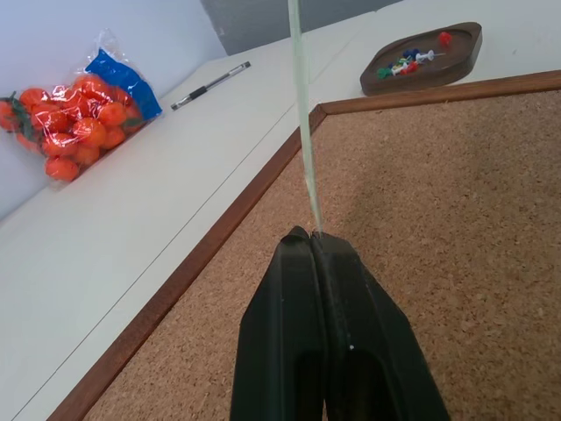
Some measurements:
Input: How far into the scene is the tray at (457,60), counting from the camera?
Output: Somewhere near 25.0 cm.
Input: Estimate depth: the spot at (410,81).
Output: Estimated at 26.5 cm.
Input: Camera-to-spot at (223,84) range?
Output: Maybe 54.2 cm.
